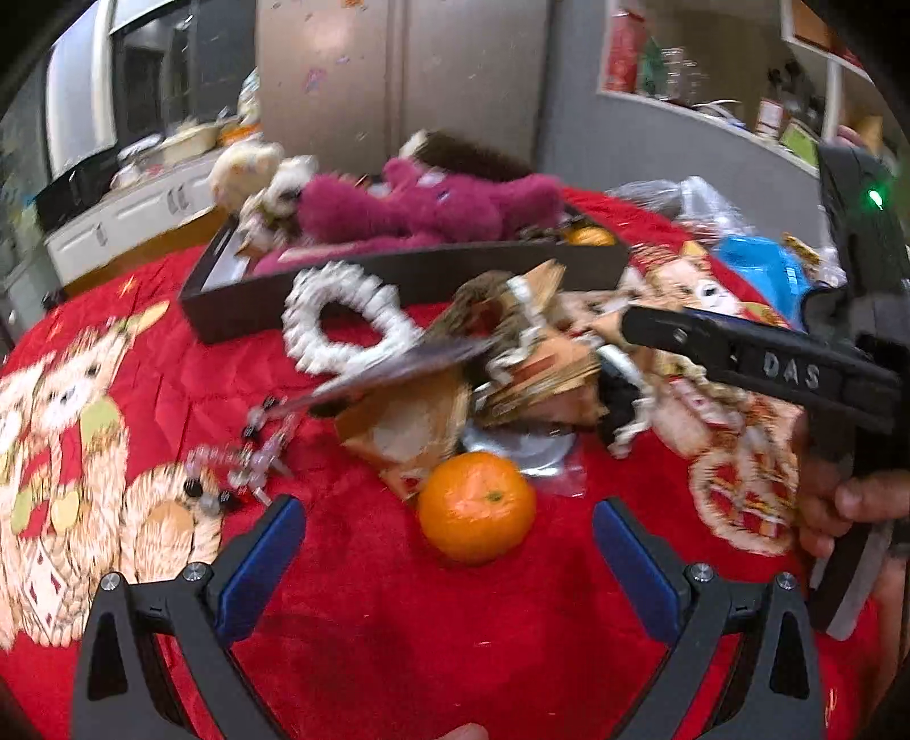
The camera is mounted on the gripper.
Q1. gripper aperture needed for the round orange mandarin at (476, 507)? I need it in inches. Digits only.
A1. 1.5

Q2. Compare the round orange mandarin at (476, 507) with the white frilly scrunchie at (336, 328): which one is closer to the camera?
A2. round orange mandarin

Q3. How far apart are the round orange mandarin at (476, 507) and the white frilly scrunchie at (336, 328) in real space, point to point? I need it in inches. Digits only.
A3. 5.2

